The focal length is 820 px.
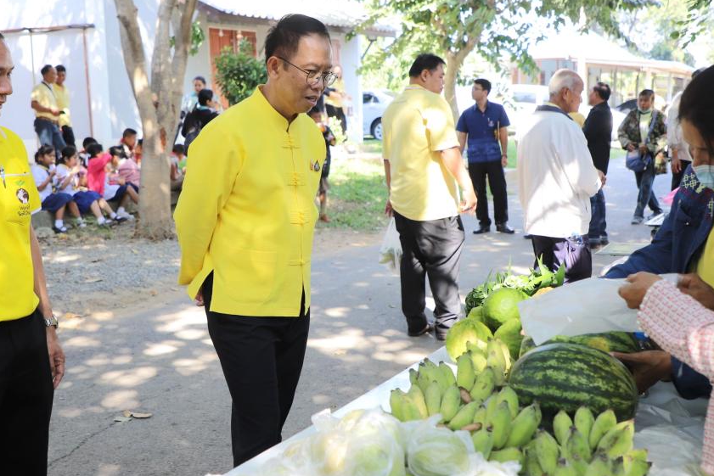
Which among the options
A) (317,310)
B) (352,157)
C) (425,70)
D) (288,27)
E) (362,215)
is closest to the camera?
(288,27)

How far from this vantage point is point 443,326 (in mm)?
6747

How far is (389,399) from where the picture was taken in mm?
2841

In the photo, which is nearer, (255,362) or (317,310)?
(255,362)

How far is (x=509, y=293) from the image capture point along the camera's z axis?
372 centimetres

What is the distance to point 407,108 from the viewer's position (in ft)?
21.2

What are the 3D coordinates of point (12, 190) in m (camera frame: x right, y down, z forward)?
(-1.29, -0.18, 3.00)

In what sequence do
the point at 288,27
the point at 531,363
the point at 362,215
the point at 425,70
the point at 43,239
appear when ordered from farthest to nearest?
the point at 362,215, the point at 43,239, the point at 425,70, the point at 288,27, the point at 531,363

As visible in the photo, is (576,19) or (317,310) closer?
(317,310)

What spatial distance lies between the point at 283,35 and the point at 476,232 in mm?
9134

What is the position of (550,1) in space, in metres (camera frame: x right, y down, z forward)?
(3.12, -3.84, 13.70)

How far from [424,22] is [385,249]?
38.2 ft

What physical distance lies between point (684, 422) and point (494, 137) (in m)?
9.75

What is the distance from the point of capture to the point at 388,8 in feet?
61.7

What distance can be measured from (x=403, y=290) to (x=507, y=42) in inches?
480

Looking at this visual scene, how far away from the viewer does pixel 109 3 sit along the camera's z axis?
1649 cm

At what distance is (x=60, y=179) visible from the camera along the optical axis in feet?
38.9

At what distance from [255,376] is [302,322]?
1.13 ft

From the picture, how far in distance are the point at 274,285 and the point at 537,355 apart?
3.62ft

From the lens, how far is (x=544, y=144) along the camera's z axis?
6.96 m

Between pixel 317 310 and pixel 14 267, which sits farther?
pixel 317 310

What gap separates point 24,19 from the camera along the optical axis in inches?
684

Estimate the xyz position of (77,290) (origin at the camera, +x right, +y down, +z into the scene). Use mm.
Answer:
(-2888, 546, 8324)
